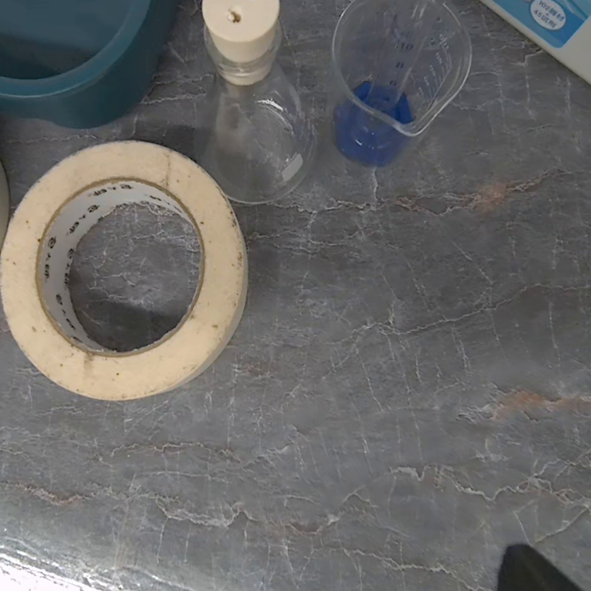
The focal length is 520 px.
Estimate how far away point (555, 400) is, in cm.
26.0
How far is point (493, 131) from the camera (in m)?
0.284
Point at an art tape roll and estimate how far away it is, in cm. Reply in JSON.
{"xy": [108, 176], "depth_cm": 25.6}
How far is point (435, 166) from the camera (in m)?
0.283
